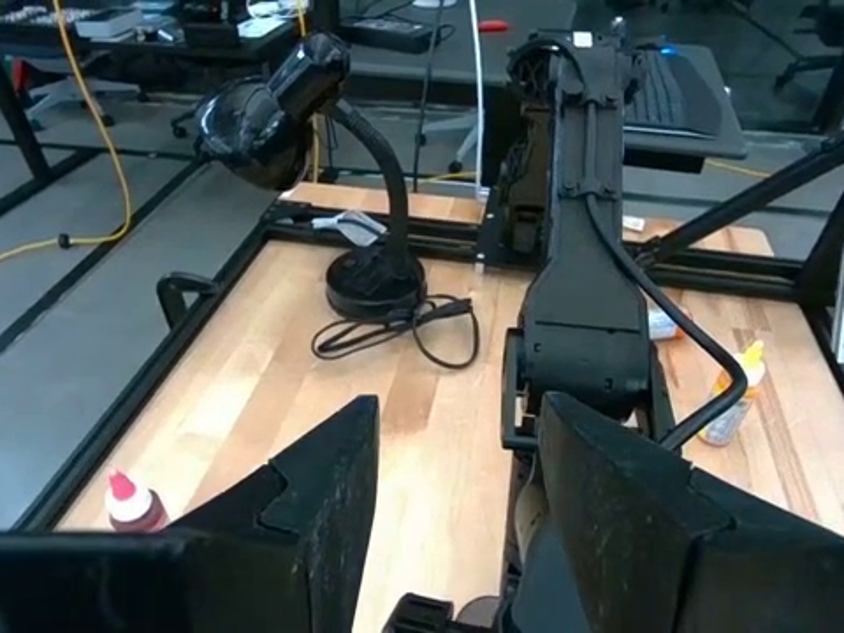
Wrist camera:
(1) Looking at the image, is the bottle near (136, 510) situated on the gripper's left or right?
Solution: left
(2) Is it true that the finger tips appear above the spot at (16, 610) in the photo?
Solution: yes
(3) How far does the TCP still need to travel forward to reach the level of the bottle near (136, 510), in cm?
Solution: 23.2
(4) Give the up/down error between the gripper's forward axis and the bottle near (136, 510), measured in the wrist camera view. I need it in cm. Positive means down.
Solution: +20.5
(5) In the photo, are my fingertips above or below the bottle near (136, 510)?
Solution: above
